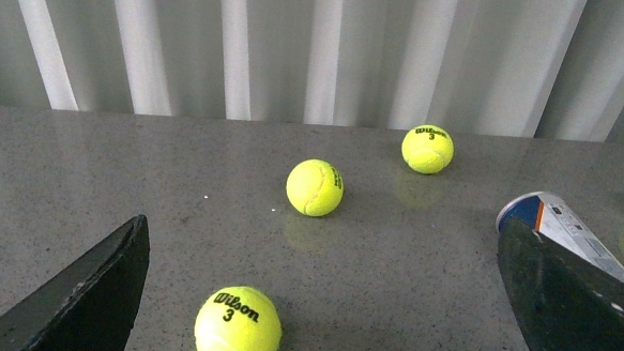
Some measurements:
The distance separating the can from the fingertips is 34.4 cm.
